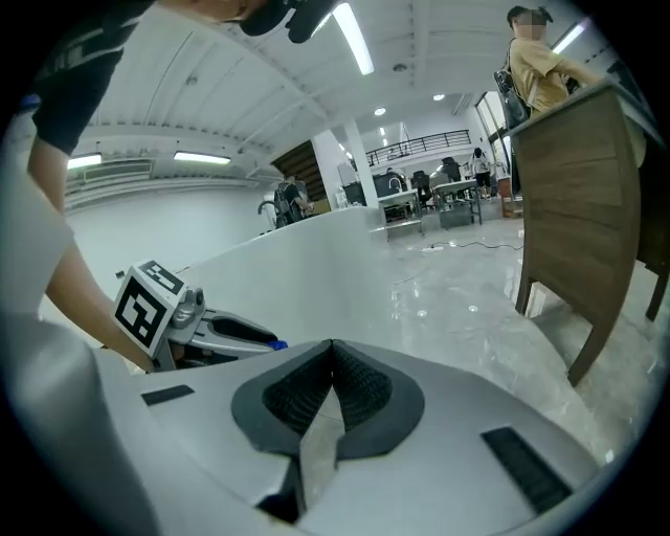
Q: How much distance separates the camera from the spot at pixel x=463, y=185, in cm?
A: approx. 200.6cm
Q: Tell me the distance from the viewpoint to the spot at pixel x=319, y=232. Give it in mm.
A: approx. 339mm
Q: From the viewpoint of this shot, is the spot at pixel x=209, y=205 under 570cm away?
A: yes
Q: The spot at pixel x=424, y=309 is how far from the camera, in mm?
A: approx. 771mm
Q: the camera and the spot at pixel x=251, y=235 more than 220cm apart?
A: yes
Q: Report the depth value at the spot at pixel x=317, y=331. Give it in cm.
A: approx. 41.1cm
